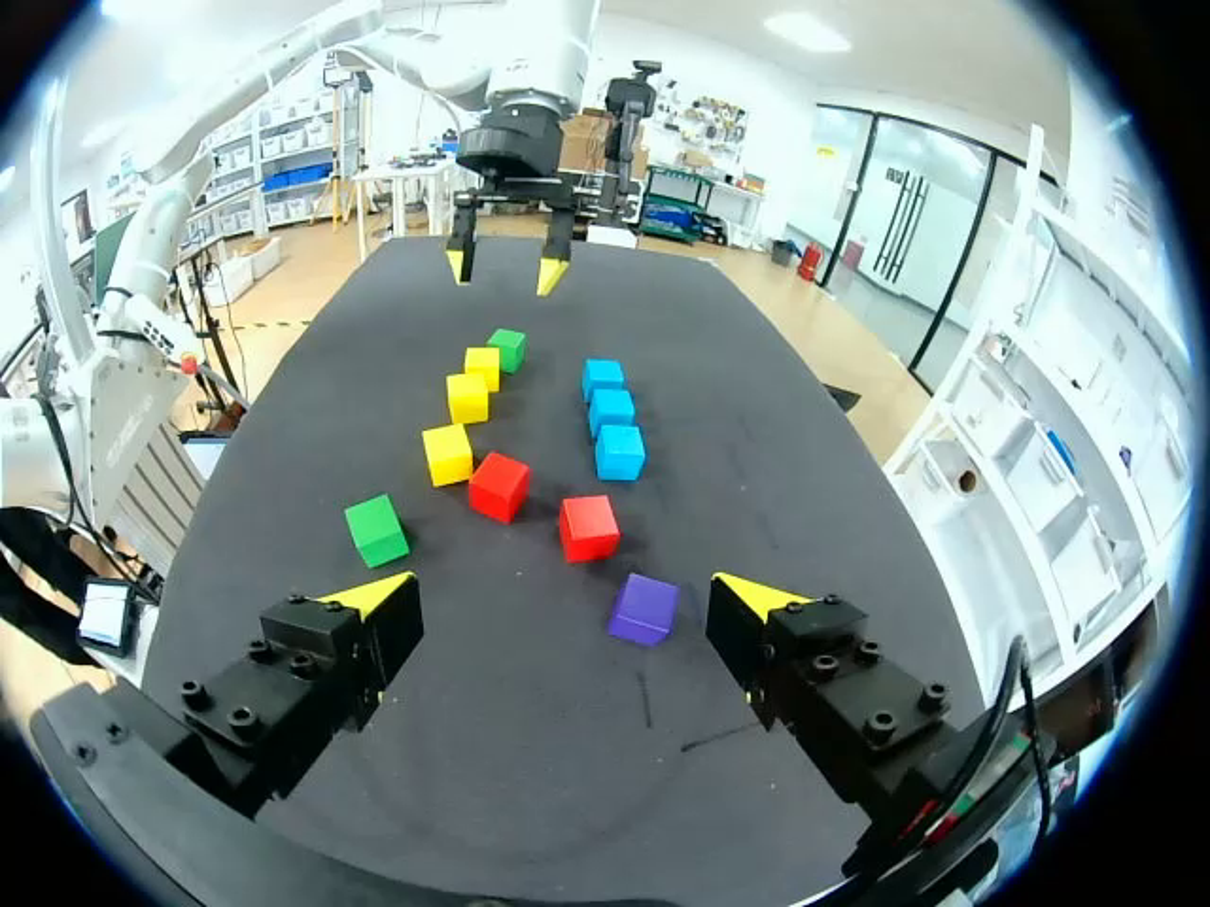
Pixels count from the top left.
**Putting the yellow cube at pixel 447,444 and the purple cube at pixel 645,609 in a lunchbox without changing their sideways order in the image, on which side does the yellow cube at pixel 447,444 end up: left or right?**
left

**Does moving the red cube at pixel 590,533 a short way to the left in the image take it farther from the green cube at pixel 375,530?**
no

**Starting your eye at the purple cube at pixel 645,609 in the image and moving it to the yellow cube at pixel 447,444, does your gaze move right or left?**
left

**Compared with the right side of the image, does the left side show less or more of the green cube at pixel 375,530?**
more

